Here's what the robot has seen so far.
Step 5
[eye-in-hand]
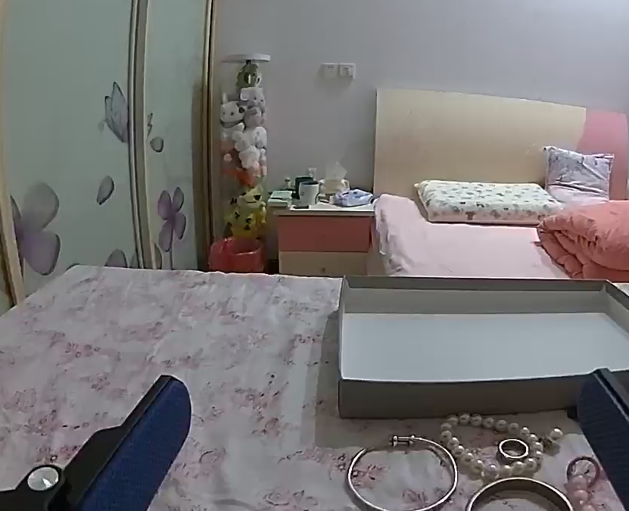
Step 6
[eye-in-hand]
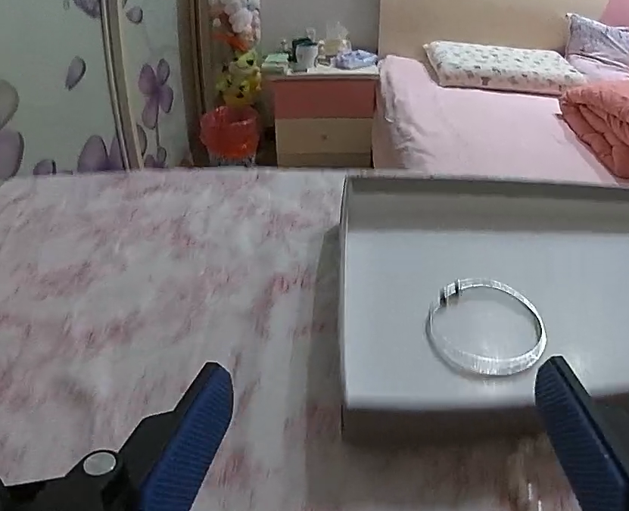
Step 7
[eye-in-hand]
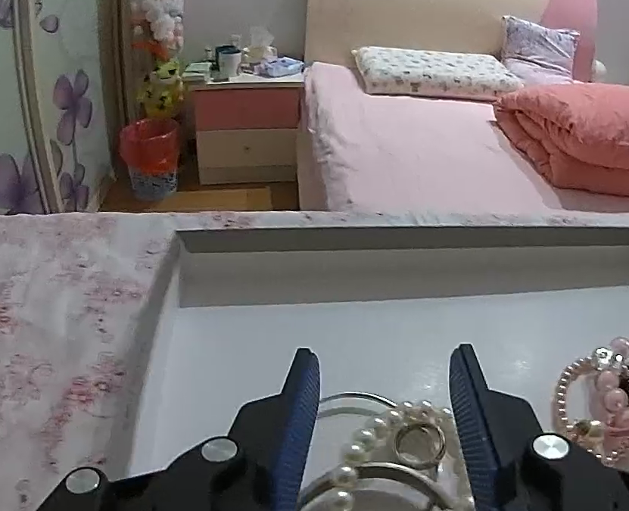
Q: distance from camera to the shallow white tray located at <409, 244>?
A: 0.27 metres, roughly.
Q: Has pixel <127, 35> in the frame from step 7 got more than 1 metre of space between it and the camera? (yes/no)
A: Yes.
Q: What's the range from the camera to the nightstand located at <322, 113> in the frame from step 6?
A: It's roughly 1.95 metres from the lens.
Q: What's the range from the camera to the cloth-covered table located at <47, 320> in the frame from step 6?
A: That's 0.27 metres.
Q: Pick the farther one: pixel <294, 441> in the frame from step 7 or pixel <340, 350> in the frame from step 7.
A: Farther: pixel <340, 350> in the frame from step 7
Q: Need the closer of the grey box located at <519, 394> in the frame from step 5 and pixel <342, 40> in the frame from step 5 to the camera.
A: I'd say the grey box located at <519, 394> in the frame from step 5.
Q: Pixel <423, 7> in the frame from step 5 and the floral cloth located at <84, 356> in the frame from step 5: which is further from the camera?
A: Pixel <423, 7> in the frame from step 5 is farther.
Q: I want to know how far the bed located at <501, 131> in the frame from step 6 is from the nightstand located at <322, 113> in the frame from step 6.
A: Looks like 0.85 metres.
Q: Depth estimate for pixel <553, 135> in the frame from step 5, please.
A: It's roughly 2.23 metres from the lens.
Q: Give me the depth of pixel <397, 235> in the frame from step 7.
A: The depth is 0.27 metres.
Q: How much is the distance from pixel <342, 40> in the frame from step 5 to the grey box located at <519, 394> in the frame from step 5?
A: They're about 2.27 metres apart.
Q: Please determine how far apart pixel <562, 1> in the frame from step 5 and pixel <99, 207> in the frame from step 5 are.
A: Estimated: 2.50 metres.
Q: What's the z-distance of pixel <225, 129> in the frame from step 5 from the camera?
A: 2.21 metres.
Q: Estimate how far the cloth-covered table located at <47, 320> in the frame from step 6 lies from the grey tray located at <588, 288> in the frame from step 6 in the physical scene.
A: 0.36 metres
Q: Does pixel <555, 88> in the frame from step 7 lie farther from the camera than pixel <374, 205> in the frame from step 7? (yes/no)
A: Yes.
